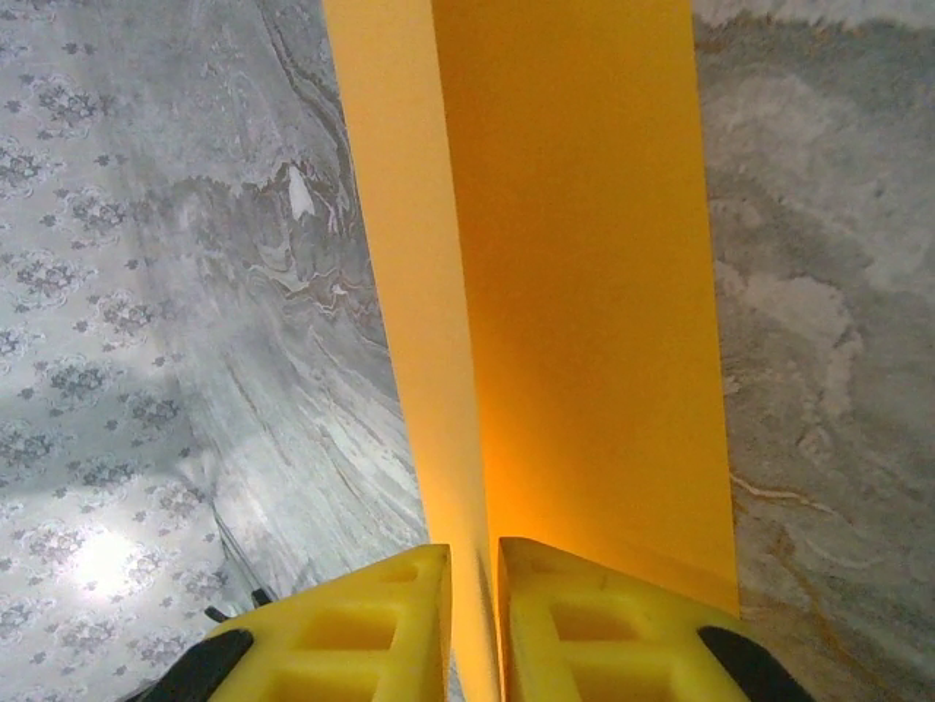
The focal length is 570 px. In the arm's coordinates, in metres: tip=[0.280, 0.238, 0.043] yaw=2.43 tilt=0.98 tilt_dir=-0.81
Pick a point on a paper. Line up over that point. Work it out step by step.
Paper: at (570, 293)
Where the gripper would land: (566, 522)
Offset right in the image ≈ -0.003 m
Offset up in the image ≈ 0.043 m
Image right, in the arm's axes = (cos(yaw), sin(yaw)) = (cos(2.43), sin(2.43)) = (-0.757, 0.653)
Image up, in the arm's axes = (-sin(yaw), cos(yaw)) = (-0.653, -0.757)
Move = offset right * image right + offset up * image up = -0.003 * (-0.757, 0.653) + 0.043 * (-0.653, -0.757) = (-0.026, -0.035) m
Target = tip + move = (0.280, 0.238) + (-0.026, -0.035) = (0.254, 0.203) m
Distance to move = sqrt((-0.026)^2 + (-0.035)^2) = 0.044 m
Lined up before moving (within 0.02 m)? 0.044 >= 0.02, so no
